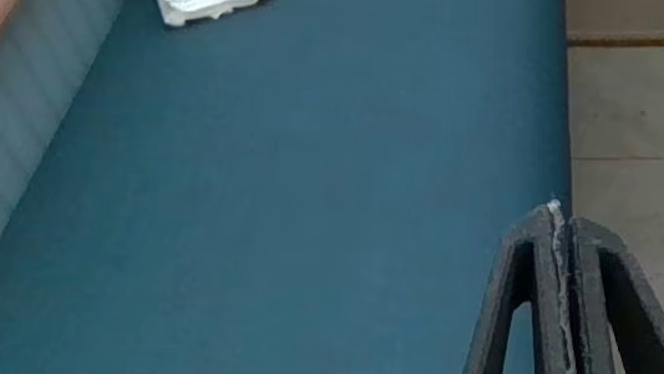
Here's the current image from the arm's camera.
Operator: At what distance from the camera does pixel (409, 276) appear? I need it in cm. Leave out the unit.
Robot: 69.2
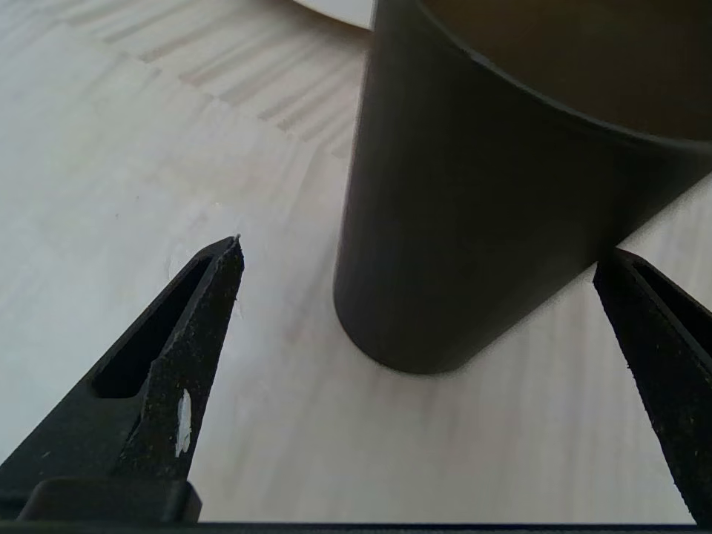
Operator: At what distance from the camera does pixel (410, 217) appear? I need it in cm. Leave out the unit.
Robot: 11.4
